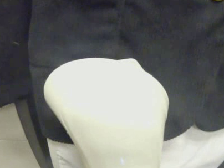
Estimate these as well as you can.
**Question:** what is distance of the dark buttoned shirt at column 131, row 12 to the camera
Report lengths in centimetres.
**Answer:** Approximately 14.6 cm.

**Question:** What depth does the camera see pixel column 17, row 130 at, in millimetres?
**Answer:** Somewhere near 222 mm.

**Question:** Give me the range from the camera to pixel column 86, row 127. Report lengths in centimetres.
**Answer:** Around 10.8 cm.

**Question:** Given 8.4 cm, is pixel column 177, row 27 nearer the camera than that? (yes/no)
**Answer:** No.

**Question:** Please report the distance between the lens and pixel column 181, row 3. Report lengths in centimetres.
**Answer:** It's roughly 14.6 cm from the lens.

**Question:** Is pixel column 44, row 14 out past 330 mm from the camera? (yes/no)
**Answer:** No.

